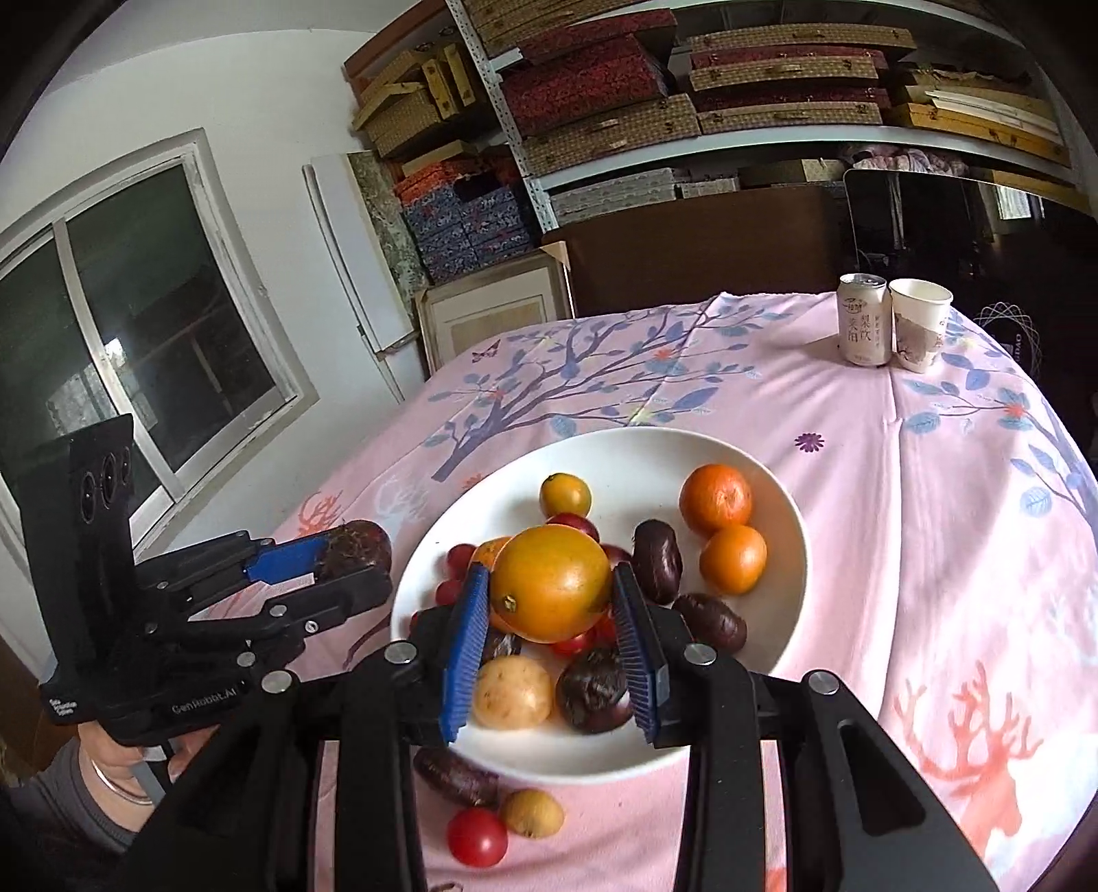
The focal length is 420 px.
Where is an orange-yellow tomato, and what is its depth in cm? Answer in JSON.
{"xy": [553, 584], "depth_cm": 11.2}
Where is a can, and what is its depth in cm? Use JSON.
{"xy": [863, 318], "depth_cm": 32.0}
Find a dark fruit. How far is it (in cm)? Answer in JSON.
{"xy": [457, 776], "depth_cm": 15.3}
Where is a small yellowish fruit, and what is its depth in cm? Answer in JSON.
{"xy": [532, 814], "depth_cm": 14.0}
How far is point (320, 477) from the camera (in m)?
1.30
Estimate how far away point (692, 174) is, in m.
1.02
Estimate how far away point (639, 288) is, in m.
1.17
